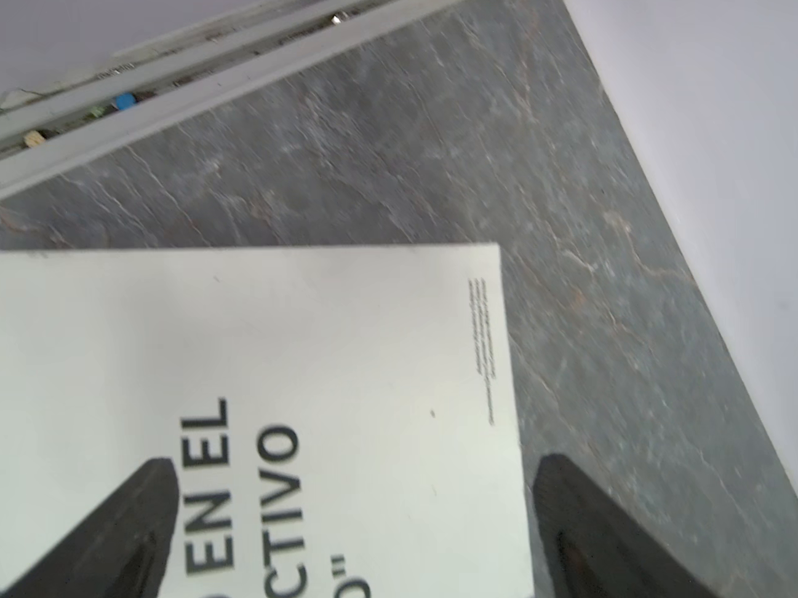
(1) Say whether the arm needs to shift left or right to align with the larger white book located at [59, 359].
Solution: left
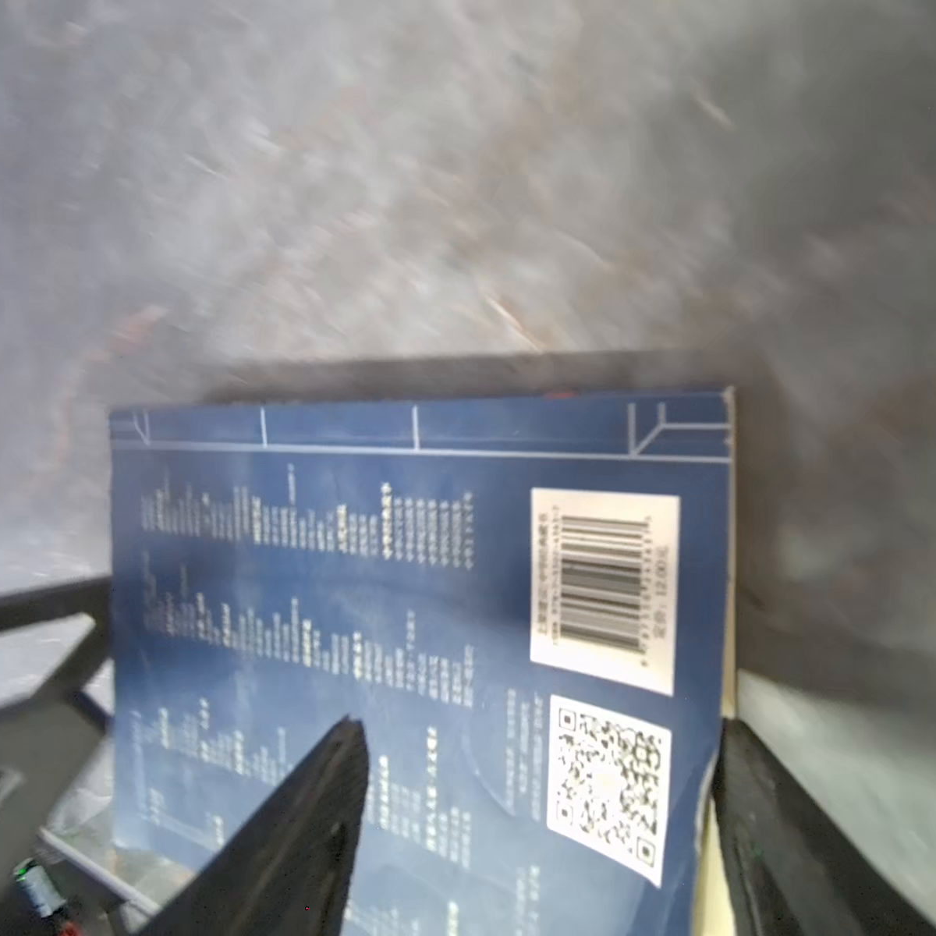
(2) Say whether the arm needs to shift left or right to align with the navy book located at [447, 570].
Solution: left
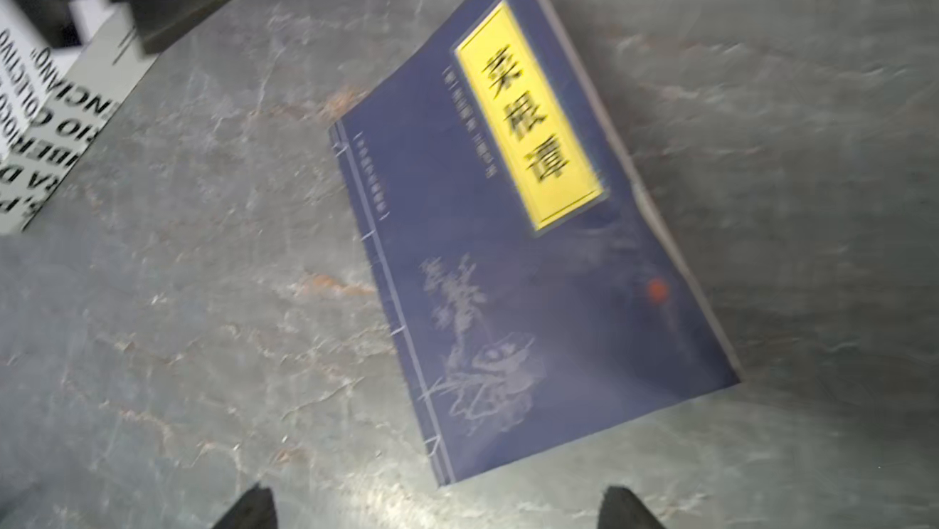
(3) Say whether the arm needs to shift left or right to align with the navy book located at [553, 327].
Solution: right
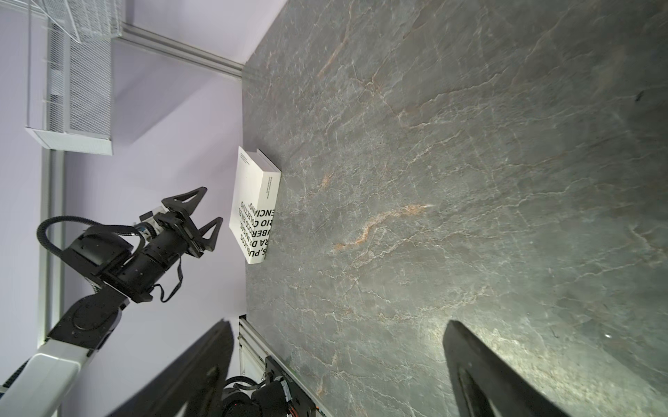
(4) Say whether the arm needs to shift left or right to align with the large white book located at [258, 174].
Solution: left
